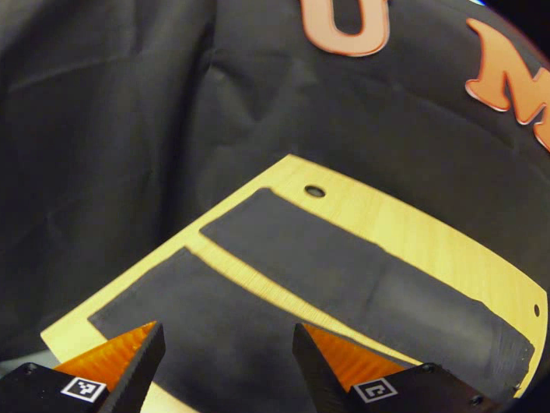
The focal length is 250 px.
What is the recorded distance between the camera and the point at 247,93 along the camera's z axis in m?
0.732

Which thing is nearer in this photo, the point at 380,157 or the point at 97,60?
the point at 97,60

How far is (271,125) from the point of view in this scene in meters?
0.771

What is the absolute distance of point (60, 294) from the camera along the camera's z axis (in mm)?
553

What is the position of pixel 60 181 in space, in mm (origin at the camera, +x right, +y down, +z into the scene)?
(-562, -91, 480)

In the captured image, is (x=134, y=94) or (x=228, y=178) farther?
(x=228, y=178)

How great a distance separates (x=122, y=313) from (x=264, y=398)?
222 mm

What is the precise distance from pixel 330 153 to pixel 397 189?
0.792ft

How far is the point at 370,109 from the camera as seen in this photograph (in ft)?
2.010

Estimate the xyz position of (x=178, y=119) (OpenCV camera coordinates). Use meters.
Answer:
(-0.297, -0.325, 0.716)

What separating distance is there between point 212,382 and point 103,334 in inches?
6.28

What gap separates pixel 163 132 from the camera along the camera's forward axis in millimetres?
692

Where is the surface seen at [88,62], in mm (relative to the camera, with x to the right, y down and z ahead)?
(-445, -446, 402)

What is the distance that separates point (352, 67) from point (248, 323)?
71.3cm

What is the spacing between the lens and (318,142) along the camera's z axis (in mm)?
745

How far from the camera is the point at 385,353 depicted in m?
0.271

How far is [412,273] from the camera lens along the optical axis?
412mm

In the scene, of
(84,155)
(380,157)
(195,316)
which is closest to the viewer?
(195,316)

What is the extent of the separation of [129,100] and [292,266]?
2.103ft

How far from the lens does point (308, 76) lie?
2.093 ft

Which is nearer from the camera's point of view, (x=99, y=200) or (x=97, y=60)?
(x=97, y=60)

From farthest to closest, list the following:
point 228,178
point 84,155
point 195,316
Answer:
point 228,178 > point 84,155 > point 195,316

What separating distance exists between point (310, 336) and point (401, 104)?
0.667m
